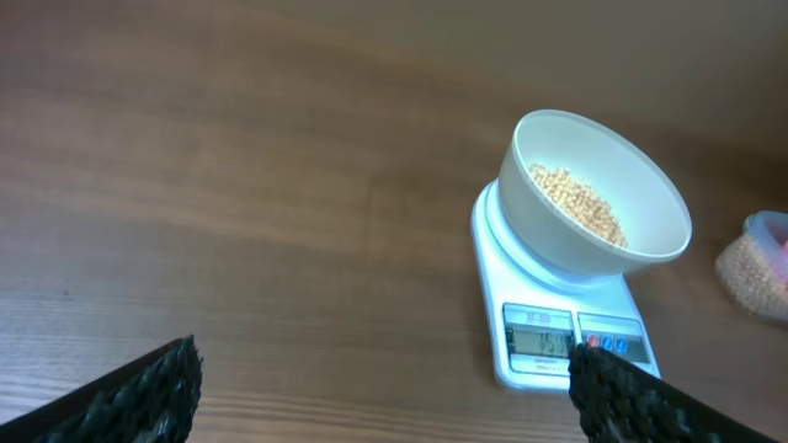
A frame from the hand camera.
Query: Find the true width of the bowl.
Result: about 0.155 metres
